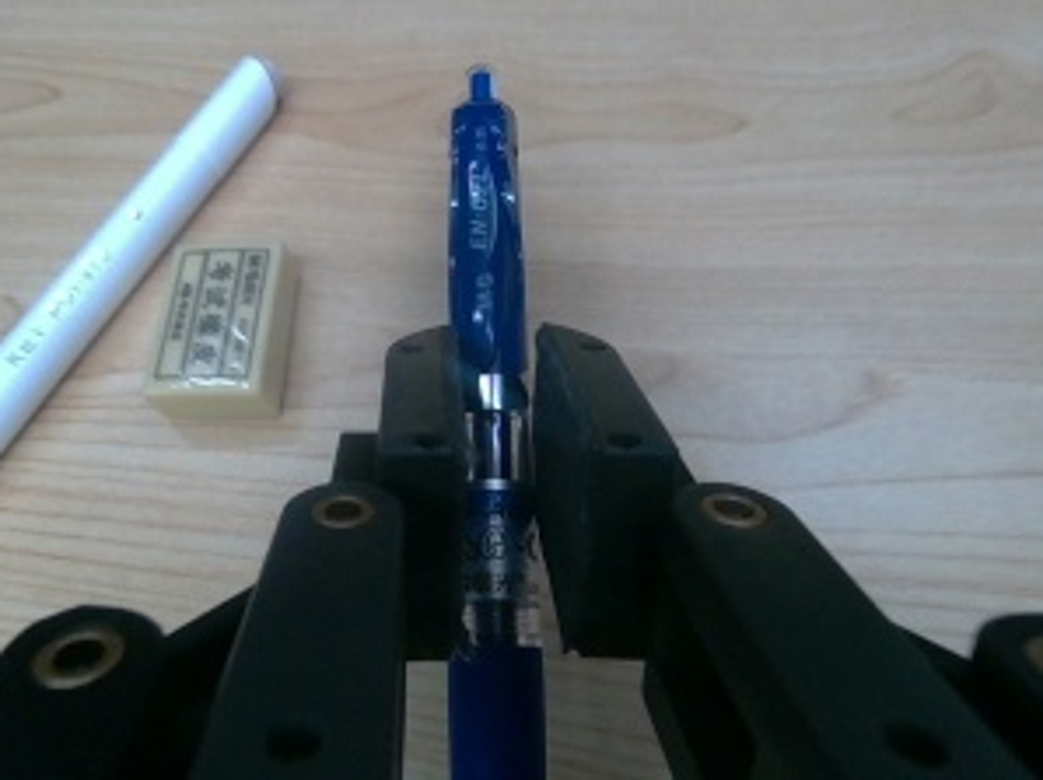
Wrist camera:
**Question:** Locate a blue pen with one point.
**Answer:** [491, 274]

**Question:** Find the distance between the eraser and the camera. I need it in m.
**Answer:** 0.138

